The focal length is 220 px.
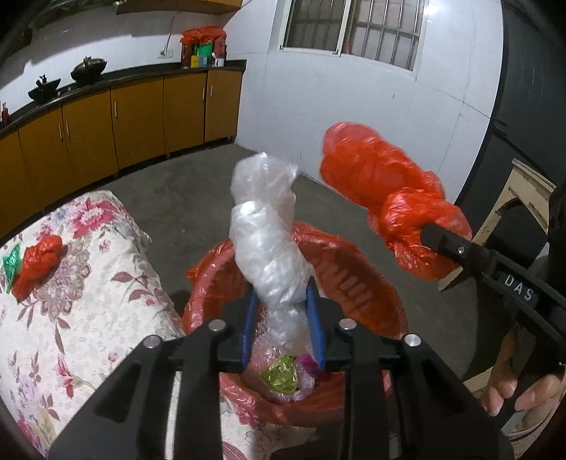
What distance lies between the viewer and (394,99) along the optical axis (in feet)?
3.156

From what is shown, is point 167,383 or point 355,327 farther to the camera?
point 355,327

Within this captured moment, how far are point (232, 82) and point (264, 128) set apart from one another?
0.534m

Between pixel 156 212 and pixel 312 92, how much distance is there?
127.6 centimetres

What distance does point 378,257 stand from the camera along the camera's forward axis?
1067mm

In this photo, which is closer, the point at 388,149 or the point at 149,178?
the point at 388,149

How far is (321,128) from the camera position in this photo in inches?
54.30

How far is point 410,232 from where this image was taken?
115 millimetres

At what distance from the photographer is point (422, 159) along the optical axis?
1.008 m

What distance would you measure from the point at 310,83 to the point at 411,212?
1.535 m

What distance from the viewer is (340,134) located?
130 mm

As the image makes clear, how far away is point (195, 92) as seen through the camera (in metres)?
1.365

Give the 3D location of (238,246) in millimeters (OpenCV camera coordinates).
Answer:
(-20, 7, 101)

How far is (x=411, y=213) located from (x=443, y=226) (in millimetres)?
24

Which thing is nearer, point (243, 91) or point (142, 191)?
point (142, 191)

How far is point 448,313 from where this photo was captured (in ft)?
2.664

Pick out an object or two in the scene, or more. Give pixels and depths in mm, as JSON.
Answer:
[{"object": "red bin", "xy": [357, 283], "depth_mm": 334}]

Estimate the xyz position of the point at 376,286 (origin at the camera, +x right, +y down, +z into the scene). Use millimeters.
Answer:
(145, 85, 302)
